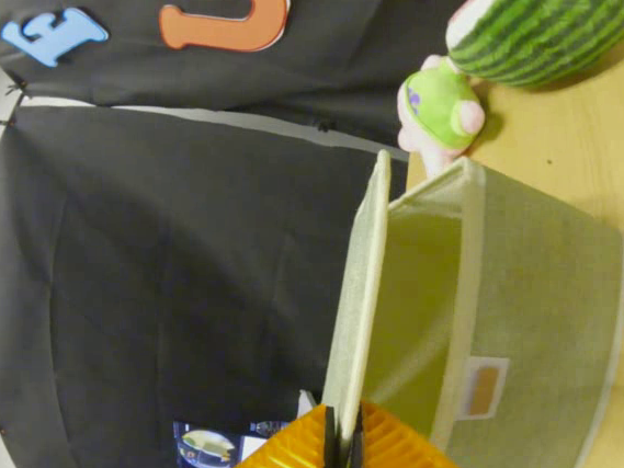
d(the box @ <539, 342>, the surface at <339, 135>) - 99.6 cm
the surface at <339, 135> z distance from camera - 106.1 cm
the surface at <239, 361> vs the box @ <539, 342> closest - the box @ <539, 342>
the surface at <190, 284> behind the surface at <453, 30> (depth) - 75.9 cm
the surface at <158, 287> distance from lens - 103.2 cm
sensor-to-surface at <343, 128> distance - 99.3 cm
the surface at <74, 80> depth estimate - 79.8 cm
